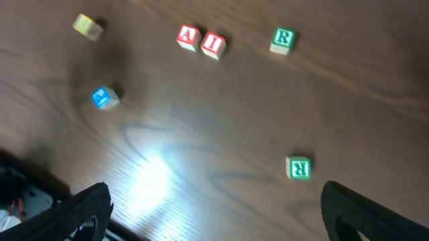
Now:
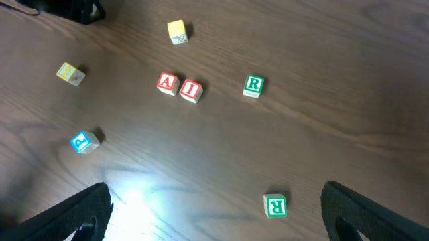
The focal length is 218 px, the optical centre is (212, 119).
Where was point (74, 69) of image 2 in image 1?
[91, 22]
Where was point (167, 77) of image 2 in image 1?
[188, 29]
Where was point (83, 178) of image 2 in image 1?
[105, 134]
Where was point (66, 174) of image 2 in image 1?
[90, 130]
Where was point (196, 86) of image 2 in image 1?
[218, 40]
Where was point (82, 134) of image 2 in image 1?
[101, 90]
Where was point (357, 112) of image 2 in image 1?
[401, 71]
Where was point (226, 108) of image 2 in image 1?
[251, 65]
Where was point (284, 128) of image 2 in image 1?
[313, 89]
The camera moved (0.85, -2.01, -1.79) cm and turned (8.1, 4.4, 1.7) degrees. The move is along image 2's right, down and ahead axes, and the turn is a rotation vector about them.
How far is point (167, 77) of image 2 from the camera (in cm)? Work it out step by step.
Same point in image 1: (188, 29)
Lens distortion: small
Without the rotation = (188, 29) rotated by (-8.1, -4.4, -1.7) degrees = (170, 63)
Parallax in y = 63 - 77 = -14 px
Pixels from centre = 63 - 119 = -56 px
Depth = (focal length * move down - pixels from centre * move ahead) / parallax = (218 * (-2.01) - (-56) * (-1.79)) / (-14) = (-438.18 - 100.24) / (-14) = -538.42 / (-14) = 38.5 cm
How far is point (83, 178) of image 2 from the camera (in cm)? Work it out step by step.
Same point in image 1: (105, 134)
Lens distortion: small
Without the rotation = (105, 134) rotated by (-8.1, -4.4, -1.7) degrees = (82, 170)
Parallax in y = 170 - 178 = -8 px, too small to triangulate
Estimated depth ~ 40.4 cm
